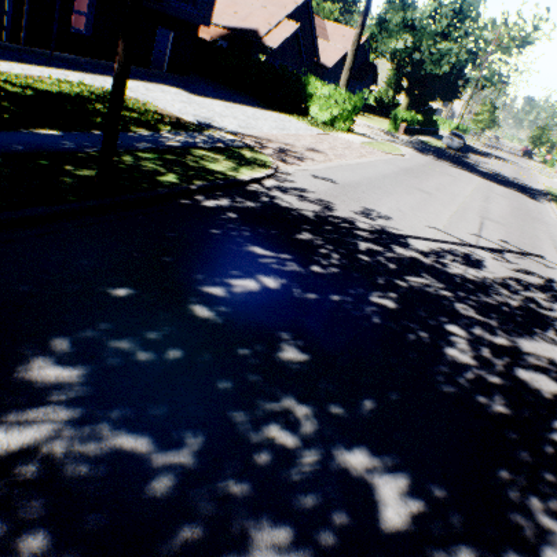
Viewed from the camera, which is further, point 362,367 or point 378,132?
point 378,132

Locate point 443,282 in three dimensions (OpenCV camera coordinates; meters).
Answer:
(3.35, 0.05, 8.67)

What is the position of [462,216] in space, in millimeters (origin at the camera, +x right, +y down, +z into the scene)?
(6460, -2194, 14654)

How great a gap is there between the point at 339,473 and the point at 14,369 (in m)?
2.90

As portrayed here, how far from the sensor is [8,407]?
12.4 ft

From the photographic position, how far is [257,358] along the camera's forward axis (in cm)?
507

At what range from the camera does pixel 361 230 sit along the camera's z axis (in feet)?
32.9

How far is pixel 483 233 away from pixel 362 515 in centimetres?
1176

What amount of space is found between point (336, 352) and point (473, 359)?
7.51 ft

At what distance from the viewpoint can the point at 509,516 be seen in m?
4.12

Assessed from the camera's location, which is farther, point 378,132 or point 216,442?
point 378,132

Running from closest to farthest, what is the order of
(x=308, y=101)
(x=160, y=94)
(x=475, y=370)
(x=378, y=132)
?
(x=475, y=370) → (x=160, y=94) → (x=308, y=101) → (x=378, y=132)

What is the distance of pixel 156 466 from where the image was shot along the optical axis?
12.0ft

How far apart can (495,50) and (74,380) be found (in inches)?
2923

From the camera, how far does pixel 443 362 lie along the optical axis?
607 centimetres

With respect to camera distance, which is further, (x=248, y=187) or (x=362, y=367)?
(x=248, y=187)

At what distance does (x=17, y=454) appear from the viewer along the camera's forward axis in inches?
137

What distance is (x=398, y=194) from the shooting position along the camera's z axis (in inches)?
573

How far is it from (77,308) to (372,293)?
434cm

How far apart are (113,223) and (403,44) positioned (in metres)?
39.1

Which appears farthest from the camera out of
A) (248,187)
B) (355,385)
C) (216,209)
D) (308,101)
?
(308,101)

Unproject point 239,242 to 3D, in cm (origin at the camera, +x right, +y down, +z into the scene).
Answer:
(-63, -65, 756)

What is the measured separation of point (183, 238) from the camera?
711 centimetres
